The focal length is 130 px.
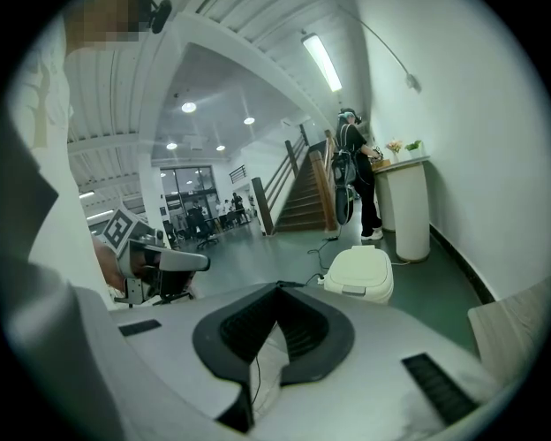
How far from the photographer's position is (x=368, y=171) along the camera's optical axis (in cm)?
115.9

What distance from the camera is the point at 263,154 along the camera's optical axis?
10.971 ft

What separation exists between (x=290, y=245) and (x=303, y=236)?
14.22 inches

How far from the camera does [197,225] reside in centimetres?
348.9

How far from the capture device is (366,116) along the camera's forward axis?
283.3cm

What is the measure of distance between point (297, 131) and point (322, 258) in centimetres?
563.9

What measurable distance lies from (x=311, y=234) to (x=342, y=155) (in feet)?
4.62

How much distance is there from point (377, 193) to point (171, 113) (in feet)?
20.72

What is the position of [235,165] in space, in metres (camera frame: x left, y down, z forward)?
(2.079, -2.819, 6.390)

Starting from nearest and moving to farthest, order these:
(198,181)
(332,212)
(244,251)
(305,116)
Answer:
(332,212) < (244,251) < (305,116) < (198,181)

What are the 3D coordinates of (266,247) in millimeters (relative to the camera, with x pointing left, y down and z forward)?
(164, 470, 2331)

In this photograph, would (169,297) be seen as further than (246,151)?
No

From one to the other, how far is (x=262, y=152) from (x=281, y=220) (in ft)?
6.22

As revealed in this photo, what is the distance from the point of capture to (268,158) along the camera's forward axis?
3.48 meters

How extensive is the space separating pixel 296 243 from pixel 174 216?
7.15 meters

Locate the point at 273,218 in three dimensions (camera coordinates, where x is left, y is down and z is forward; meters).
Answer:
(0.054, -0.043, 3.227)

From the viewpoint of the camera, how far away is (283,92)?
65.95 inches

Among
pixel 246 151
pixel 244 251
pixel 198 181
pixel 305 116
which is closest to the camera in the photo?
pixel 244 251

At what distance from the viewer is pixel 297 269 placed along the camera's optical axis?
135.3cm

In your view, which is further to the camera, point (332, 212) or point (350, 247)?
point (332, 212)

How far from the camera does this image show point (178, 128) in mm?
4045

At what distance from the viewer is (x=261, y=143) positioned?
10.987ft

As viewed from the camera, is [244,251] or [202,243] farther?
[202,243]
